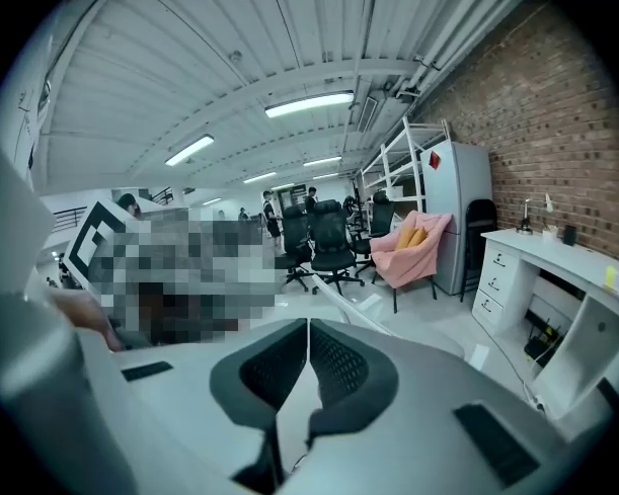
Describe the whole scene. A gripper with dark fingers points into a bright room with a white ceiling and long lights. Office chairs and a soft armchair stand in the middle, with a refrigerator, a white desk and a brick wall on the right. Part of the left side is pixelated, and a few people are visible further back.
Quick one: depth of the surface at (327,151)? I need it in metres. 4.64 metres.
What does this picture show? It shows a fisheye view from a gripper in a large indoor workspace with chairs, a desk, a refrigerator and some people in the background.
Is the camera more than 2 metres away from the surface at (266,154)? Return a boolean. True
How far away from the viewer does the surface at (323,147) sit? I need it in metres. 4.31 metres.
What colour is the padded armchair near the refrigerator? Pink
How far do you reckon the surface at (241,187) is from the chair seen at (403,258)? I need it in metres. 5.26 metres.
